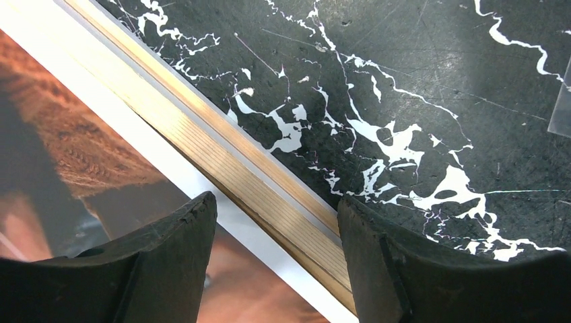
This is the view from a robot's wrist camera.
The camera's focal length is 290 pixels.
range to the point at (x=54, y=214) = 6.9 inches
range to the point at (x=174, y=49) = 5.3 inches
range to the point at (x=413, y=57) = 4.8 inches
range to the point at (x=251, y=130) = 5.7 inches
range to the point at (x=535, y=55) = 4.6 inches
